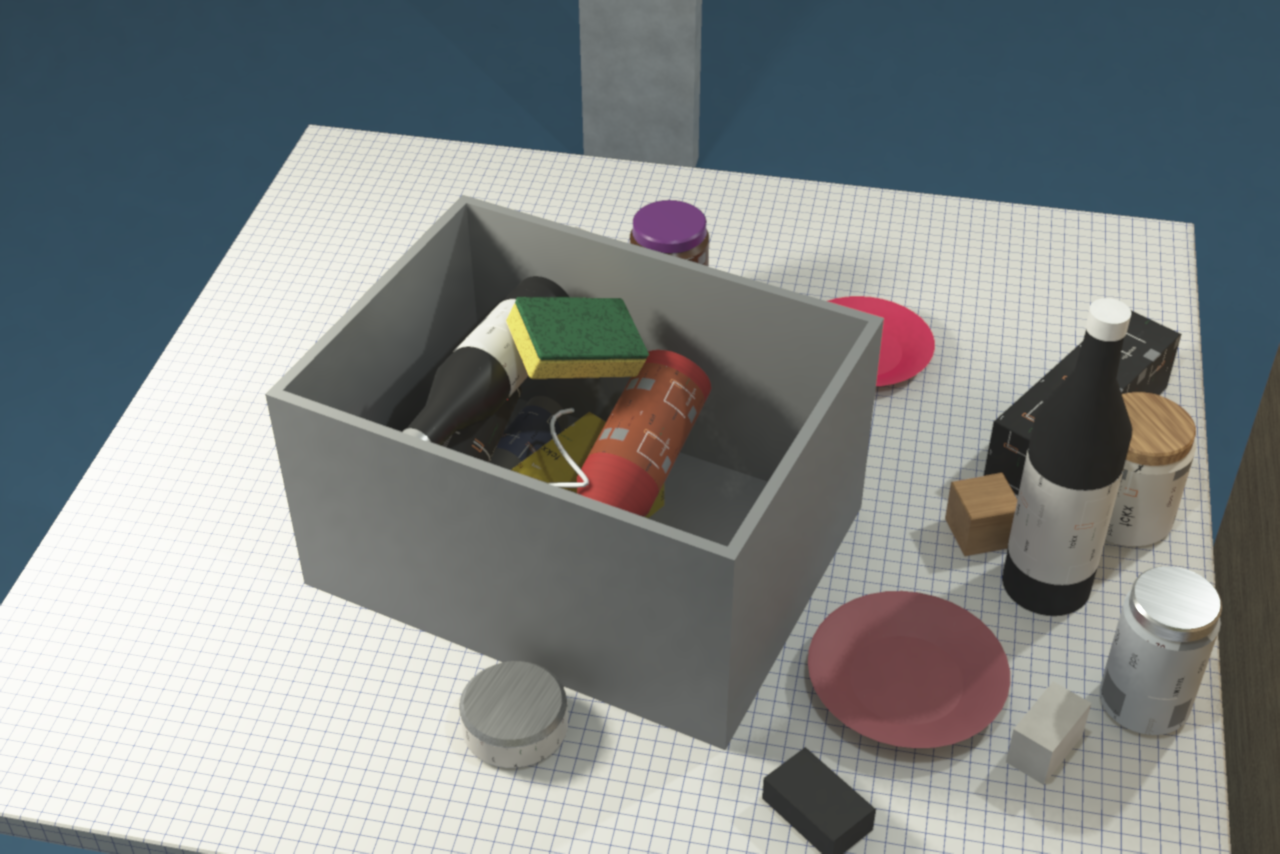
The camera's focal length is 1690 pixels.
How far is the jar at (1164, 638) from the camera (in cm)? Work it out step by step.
True size ≈ 13.8 cm
Opposite edges: (1138, 732), (1184, 569)
Size in pixels = sqrt((1184 - 1138)^2 + (732 - 569)^2) = 169 px
Depth = focal length * true size / size in pixels = 1690 * 13.8 / 169 = 138.0 cm
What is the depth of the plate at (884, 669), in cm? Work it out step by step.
True size ≈ 16.2 cm
Opposite edges: (809, 669), (1009, 669)
Size in pixels = 1009 - 809 = 200 px
Depth = focal length * true size / size in pixels = 1690 * 16.2 / 200 = 136.9 cm
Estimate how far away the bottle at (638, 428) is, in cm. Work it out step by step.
True size ≈ 6.6 cm
Opposite edges: (611, 415), (680, 450)
Size in pixels = sqrt((680 - 611)^2 + (450 - 415)^2) = 77 px
Depth = focal length * true size / size in pixels = 1690 * 6.6 / 77 = 144.9 cm
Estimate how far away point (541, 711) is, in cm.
131.7
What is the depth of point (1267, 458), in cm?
192.4
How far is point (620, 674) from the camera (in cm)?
133.2
